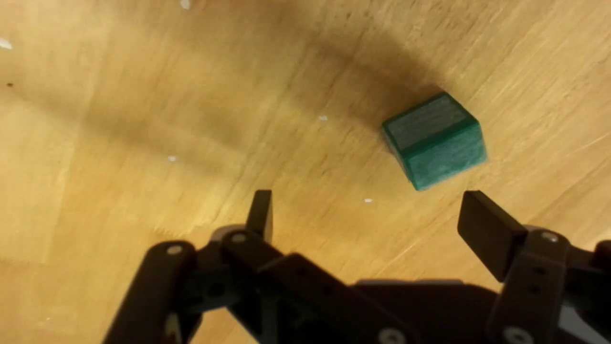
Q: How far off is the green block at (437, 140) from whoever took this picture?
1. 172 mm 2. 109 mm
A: 1. 172 mm
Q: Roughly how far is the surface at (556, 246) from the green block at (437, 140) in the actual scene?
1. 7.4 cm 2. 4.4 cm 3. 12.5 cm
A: 1. 7.4 cm
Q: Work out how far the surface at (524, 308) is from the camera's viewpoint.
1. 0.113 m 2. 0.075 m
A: 2. 0.075 m
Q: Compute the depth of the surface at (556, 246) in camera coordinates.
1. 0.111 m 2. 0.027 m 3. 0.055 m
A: 1. 0.111 m
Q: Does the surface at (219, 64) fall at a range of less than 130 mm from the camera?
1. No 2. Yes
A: 1. No
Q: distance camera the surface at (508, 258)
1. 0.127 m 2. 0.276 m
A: 1. 0.127 m
